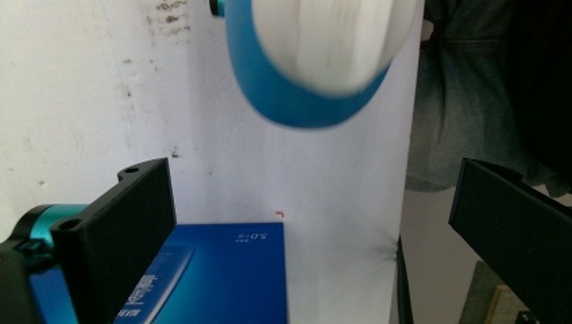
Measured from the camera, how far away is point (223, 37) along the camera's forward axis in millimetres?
281

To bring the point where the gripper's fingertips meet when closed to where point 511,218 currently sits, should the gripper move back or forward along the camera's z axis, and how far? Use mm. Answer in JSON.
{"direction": "back", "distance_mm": 37}

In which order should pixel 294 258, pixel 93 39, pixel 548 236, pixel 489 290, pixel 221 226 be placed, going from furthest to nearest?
pixel 489 290, pixel 294 258, pixel 221 226, pixel 93 39, pixel 548 236

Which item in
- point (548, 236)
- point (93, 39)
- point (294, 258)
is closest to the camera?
point (548, 236)

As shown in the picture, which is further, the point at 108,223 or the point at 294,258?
the point at 294,258

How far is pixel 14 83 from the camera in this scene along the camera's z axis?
0.945 feet

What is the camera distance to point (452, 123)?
395mm

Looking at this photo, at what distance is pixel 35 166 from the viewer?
317 millimetres

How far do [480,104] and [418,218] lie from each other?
0.797 meters

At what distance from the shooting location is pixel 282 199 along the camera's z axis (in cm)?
33.9

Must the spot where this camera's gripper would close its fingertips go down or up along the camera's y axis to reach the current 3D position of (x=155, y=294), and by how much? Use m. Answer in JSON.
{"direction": "down", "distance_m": 0.103}

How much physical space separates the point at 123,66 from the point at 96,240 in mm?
276

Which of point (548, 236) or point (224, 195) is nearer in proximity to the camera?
point (548, 236)

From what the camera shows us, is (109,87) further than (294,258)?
No

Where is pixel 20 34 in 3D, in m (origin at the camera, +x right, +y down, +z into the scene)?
(-0.249, -0.120, 0.274)

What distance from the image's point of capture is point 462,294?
4.055 ft

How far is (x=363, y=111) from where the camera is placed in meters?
0.309

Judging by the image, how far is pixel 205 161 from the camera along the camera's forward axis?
1.054ft

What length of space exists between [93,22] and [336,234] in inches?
13.29

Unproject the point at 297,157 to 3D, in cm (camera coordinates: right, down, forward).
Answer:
(1.2, -0.5, 32.3)

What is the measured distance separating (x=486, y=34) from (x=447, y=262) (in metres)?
1.059

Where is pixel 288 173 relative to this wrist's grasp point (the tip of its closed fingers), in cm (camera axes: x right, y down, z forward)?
(-0.8, 0.5, 21.5)

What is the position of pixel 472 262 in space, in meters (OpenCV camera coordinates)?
(0.757, 0.408, 1.180)

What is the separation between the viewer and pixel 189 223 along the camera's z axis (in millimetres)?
346

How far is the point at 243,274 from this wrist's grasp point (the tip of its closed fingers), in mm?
184

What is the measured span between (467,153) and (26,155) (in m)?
0.534

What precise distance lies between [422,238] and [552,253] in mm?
1190
